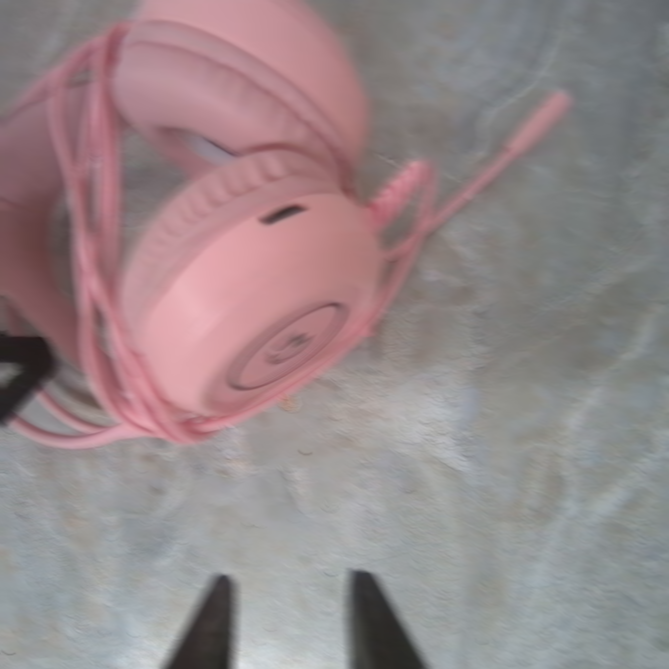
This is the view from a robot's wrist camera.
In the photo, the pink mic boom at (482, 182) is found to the right of the gripper.
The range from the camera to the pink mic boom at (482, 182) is 196 millimetres.
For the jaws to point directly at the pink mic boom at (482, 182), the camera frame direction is up.
